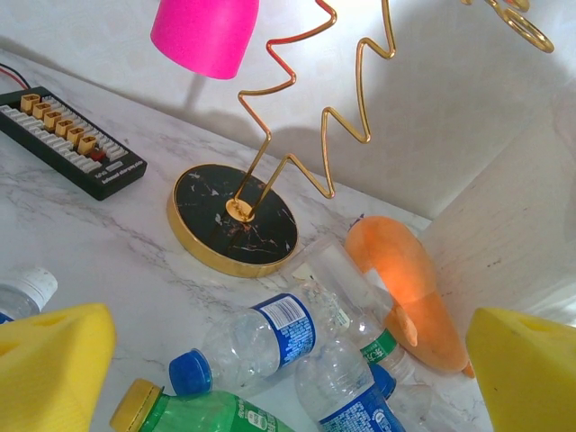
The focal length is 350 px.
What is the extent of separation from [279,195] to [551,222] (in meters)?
0.32

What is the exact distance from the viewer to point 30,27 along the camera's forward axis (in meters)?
0.41

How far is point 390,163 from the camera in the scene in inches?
24.14

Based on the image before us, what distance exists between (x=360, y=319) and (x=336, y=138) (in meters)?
0.32

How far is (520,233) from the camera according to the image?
0.39 metres

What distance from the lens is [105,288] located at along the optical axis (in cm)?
28.4

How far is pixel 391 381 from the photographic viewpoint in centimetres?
31.5

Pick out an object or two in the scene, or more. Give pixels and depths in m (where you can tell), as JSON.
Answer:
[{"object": "blue-capped clear bottle", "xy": [262, 337]}, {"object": "green bottle", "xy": [193, 415], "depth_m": 0.210}]

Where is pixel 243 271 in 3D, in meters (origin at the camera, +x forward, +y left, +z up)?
(0.357, 0.044, -0.058)

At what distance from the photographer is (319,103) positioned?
0.52 m

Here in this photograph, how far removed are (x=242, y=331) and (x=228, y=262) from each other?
3.76 inches

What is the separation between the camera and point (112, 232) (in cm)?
32.2

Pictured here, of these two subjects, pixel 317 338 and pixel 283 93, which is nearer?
pixel 317 338

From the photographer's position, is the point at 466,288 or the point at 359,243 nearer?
the point at 359,243

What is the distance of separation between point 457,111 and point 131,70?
1.582 feet

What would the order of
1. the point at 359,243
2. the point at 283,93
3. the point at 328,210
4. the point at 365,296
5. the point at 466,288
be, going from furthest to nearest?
1. the point at 328,210
2. the point at 283,93
3. the point at 466,288
4. the point at 359,243
5. the point at 365,296

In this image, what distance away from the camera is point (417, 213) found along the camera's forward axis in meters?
0.71

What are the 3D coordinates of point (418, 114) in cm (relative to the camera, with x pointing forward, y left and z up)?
(54.9, -20.7, 15.6)
